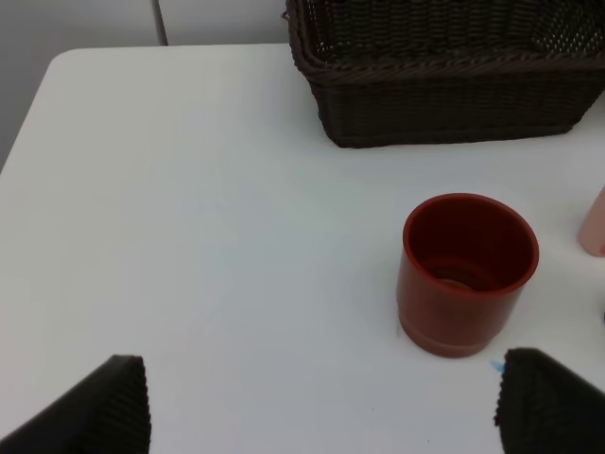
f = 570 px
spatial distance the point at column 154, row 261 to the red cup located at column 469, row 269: 249 mm
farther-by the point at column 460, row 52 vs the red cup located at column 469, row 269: 222 mm
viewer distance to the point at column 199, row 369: 408 mm
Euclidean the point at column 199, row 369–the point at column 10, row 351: 135 mm
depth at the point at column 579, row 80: 504 mm
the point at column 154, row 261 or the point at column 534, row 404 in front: the point at column 534, row 404
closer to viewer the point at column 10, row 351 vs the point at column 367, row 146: the point at column 10, row 351
